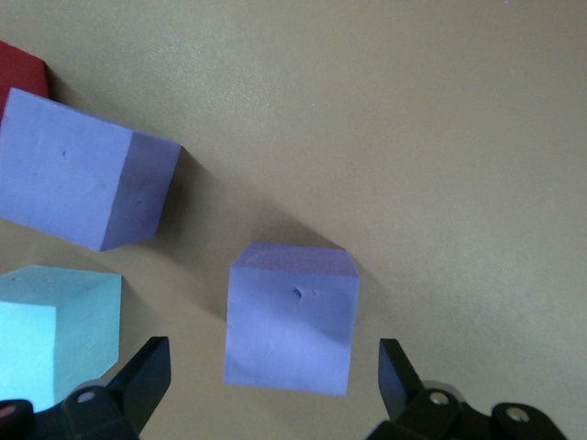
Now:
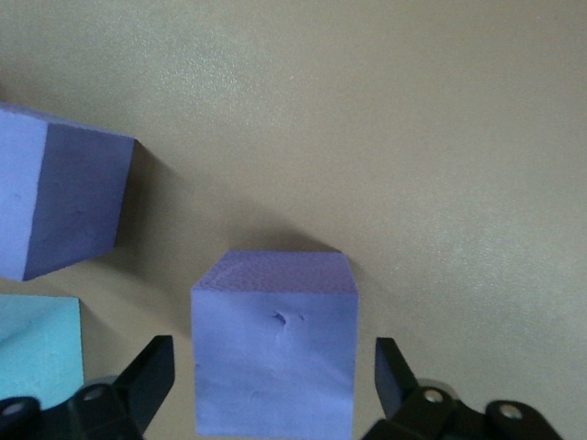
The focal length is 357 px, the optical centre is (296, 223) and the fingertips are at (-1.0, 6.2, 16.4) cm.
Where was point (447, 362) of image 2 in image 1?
[427, 348]
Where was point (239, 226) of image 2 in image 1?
[262, 223]
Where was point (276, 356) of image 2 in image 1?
[292, 322]
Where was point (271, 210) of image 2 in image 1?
[289, 211]
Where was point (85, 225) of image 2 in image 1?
[141, 212]
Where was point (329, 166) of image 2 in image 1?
[339, 178]
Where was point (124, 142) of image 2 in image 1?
[174, 148]
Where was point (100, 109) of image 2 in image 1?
[155, 120]
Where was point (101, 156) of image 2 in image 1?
[159, 158]
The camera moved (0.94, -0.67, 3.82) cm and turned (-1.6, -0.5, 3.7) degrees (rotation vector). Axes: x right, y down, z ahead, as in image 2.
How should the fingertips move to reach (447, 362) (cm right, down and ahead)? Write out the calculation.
Same point in image 1: (427, 348)
Lens distortion: small
Without the rotation = (427, 348) rotated by (1.6, 0.5, -3.7) degrees = (437, 329)
Shift in y = 329 - 362 = -33 px
Pixels from centre = 329 - 223 = 106 px
Depth = (focal length × move down - pixels from centre × move ahead) / shift = (357 × (-0.67) - 106 × 3.82) / (-33) = (-239.19 - 404.92) / (-33) = -644.11 / (-33) = 19.5 cm
Right of the camera = (x - centre x) × depth / focal length = (447 - 296) × 19.5 / 357 = 8.2 cm
Down from the camera = (y - centre y) × depth / focal length = (362 - 223) × 19.5 / 357 = 7.6 cm
From the fingertips = (right, down, depth) - fingertips = (8.2, 7.6, 19.5) - (-1.0, 6.2, 16.4) = (9.2, 1.4, 3.1) cm
Is that point where the fingertips would close? no
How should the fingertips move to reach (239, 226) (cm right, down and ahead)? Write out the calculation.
Same point in image 1: (262, 223)
Lens distortion: small
Without the rotation = (262, 223) rotated by (1.6, 0.5, -3.7) degrees = (265, 215)
Shift in x = 265 - 239 = 26 px
Pixels from centre = 265 - 296 = -31 px
Depth = (focal length × move right - pixels from centre × move ahead) / shift = (357 × 0.94 - (-31) × 3.82) / 26 = (335.58 - (-118.42)) / 26 = 454 / 26 = 17.5 cm
Right of the camera = (x - centre x) × depth / focal length = (239 - 296) × 17.5 / 357 = -2.8 cm
Down from the camera = (y - centre y) × depth / focal length = (226 - 223) × 17.5 / 357 = 0.1 cm
From the fingertips = (right, down, depth) - fingertips = (-2.8, 0.1, 17.5) - (-1.0, 6.2, 16.4) = (-1.8, -6.1, 1.1) cm
Is that point where the fingertips would close? no
